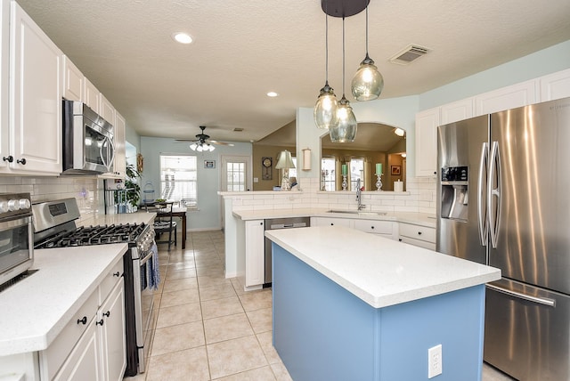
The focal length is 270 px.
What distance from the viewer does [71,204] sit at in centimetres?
230

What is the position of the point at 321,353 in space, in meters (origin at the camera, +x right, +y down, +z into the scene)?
(0.19, 0.84, 1.40)

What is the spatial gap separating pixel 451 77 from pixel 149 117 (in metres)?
4.56

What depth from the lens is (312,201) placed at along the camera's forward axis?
4.21 meters

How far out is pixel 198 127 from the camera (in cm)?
576

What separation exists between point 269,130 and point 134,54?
366 centimetres

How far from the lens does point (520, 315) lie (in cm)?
173

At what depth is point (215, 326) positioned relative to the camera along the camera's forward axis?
2461 millimetres

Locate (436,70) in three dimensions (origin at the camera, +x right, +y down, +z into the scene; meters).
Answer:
(1.57, -1.24, 2.83)

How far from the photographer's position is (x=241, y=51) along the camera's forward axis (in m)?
2.39

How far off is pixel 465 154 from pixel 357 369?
1769 millimetres

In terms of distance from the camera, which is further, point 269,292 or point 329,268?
point 269,292

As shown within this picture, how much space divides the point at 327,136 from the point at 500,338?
12.4ft

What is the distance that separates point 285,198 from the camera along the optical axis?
4031mm

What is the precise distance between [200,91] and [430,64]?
261cm

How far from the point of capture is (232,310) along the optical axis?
9.05ft

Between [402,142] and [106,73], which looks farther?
[402,142]

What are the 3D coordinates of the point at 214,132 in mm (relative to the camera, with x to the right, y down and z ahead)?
(-1630, -1343, 6289)

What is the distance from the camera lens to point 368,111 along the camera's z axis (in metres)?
3.93

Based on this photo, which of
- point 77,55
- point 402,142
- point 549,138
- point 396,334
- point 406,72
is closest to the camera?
point 396,334

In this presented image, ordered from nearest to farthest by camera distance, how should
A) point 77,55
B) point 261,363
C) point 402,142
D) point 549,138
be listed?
point 549,138, point 261,363, point 77,55, point 402,142

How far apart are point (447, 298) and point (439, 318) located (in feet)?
0.28

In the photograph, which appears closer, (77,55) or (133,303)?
(133,303)
